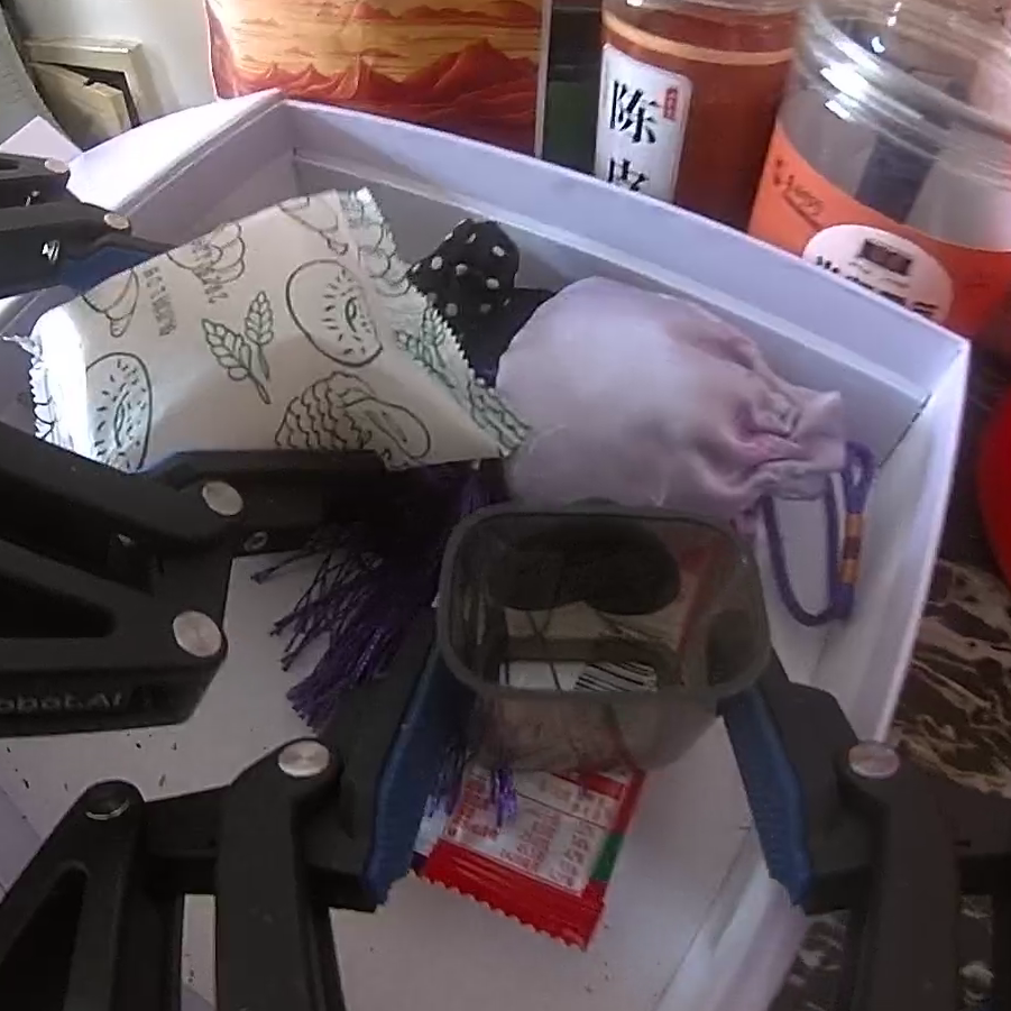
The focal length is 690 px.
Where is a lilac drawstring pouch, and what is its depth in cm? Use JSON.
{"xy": [655, 398], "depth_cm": 13.0}
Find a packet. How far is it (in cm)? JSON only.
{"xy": [251, 340], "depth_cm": 11.5}
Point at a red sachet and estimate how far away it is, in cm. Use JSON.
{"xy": [534, 845], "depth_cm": 11.0}
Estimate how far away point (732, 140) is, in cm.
18.1
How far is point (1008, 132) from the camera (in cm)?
12.0
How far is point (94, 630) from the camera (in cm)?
6.9
